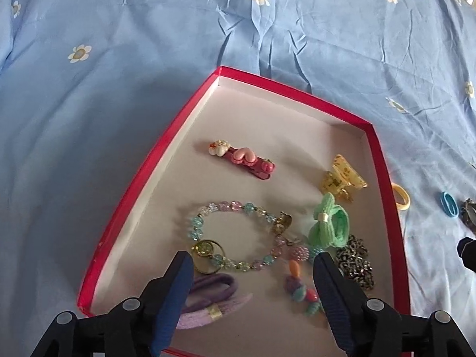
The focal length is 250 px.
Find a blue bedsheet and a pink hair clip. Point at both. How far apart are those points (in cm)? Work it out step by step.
Blue bedsheet: pixel (80, 43), depth ≈ 29.5 cm
Pink hair clip: pixel (261, 167), depth ≈ 20.7 cm
Difference across the image ≈ 40.5 cm
Depth difference = 29.5 - 20.7 = 8.8 cm
Straight-line distance = √(difference across the image² + depth difference²) = √(40.5² + 8.8²) = 41.4 cm
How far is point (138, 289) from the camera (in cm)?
13.3
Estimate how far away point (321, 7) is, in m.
0.36
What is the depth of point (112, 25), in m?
0.30
